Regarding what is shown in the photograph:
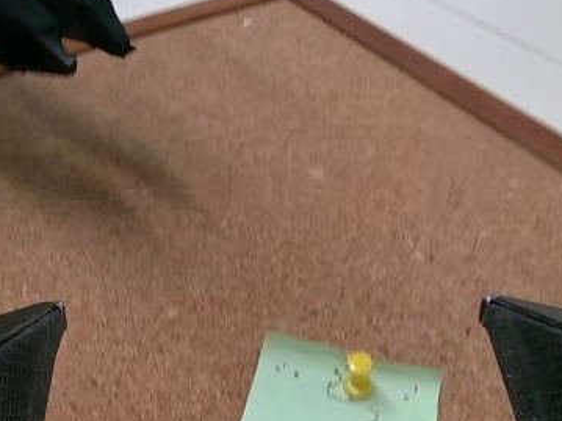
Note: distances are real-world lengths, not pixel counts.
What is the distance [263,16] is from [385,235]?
0.176 meters

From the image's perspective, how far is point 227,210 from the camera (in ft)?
0.735

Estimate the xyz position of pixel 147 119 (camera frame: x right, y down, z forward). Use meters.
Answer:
(-0.058, -0.039, 0.265)

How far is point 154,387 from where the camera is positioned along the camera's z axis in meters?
0.167

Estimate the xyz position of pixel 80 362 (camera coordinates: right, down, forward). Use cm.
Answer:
(-5.8, 4.4, 17.1)

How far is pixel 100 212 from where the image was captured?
22.0 centimetres

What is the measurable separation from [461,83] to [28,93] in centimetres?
19.7

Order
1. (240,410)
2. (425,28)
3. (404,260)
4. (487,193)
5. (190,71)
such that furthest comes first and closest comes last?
(425,28), (190,71), (487,193), (404,260), (240,410)

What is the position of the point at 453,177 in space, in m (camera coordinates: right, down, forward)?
(0.065, -0.012, 0.244)

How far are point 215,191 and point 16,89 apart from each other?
0.397 ft

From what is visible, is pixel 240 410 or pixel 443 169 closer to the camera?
pixel 240 410

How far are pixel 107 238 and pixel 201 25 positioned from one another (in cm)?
16.5

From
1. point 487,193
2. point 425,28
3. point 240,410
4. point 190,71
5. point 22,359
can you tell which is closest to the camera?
point 22,359

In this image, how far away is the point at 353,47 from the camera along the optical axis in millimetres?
320

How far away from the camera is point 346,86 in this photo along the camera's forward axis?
0.958ft

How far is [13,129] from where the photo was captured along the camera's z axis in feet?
0.846

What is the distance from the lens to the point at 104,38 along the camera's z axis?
0.179 meters

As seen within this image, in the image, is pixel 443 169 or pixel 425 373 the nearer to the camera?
pixel 425 373

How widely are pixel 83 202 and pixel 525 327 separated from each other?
170 millimetres

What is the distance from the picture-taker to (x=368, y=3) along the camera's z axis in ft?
1.264

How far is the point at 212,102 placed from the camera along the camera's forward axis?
0.912 feet

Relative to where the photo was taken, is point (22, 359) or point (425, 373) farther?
point (425, 373)
